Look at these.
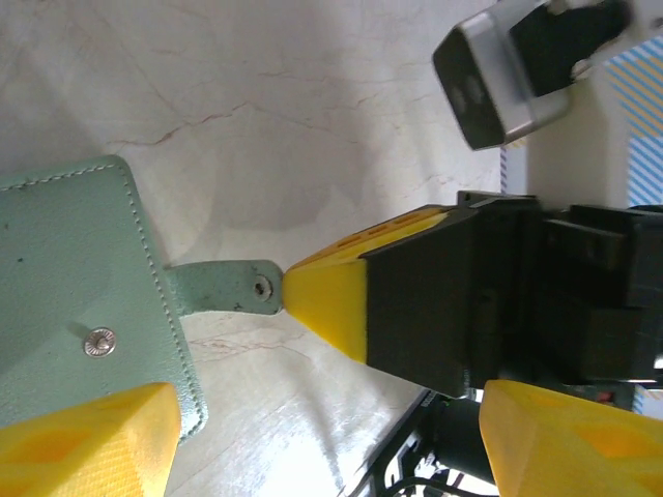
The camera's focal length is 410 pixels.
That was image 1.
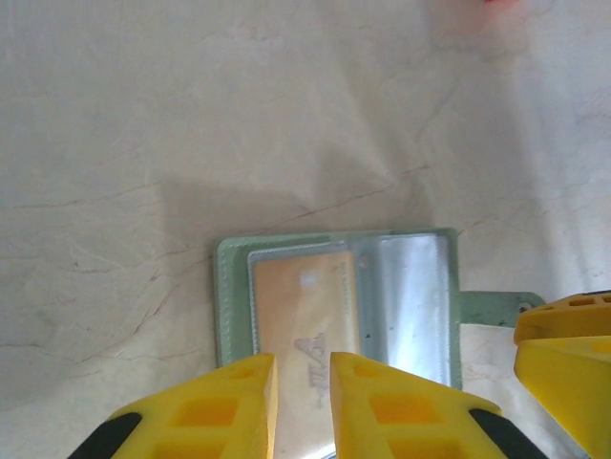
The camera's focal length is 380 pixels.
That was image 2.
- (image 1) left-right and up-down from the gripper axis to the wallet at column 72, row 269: Left 3.2 inches; up 0.4 inches.
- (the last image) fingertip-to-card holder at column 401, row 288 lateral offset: Right 2.1 inches.
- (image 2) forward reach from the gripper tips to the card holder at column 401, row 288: 3.8 inches.
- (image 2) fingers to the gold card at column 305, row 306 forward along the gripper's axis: 2.6 inches.
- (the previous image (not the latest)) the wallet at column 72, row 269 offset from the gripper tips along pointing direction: 1.7 inches.
